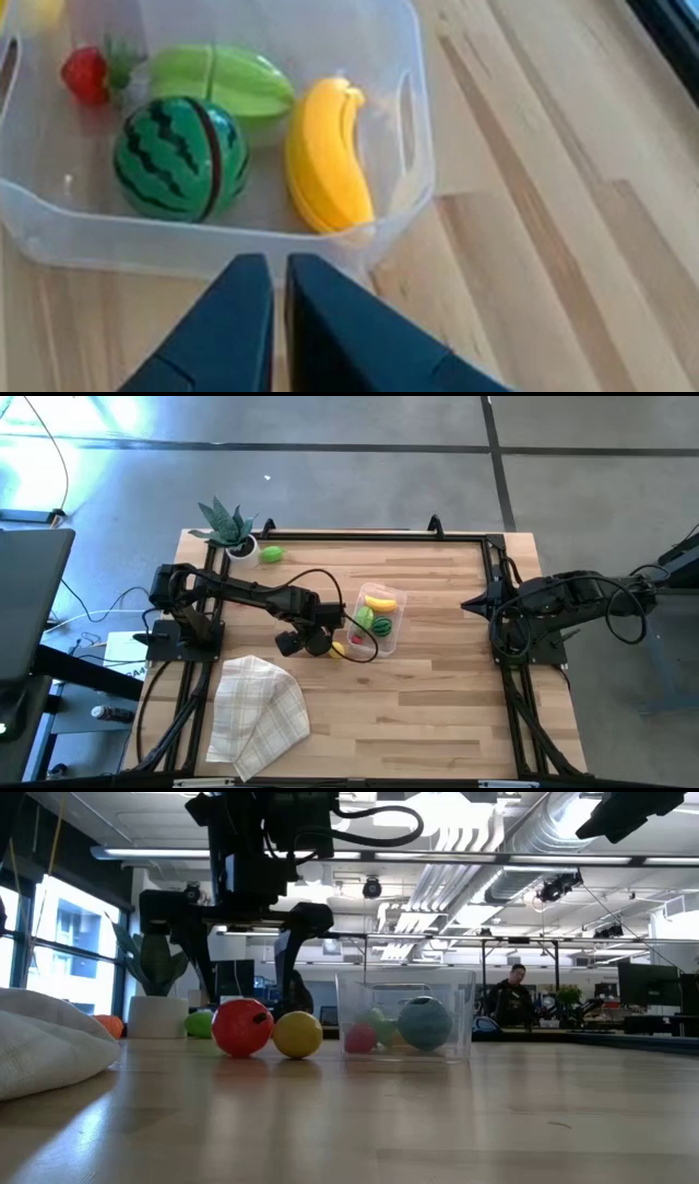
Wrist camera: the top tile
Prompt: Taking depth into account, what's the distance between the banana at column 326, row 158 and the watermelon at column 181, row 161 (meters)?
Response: 0.070 meters

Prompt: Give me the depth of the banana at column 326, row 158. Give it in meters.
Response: 0.392 meters

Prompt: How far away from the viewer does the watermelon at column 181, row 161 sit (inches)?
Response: 14.7 inches

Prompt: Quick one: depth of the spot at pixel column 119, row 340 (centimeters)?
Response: 35.9 centimeters

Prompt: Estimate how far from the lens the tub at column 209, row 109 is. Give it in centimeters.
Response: 37.6 centimeters

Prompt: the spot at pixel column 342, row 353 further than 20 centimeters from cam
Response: No

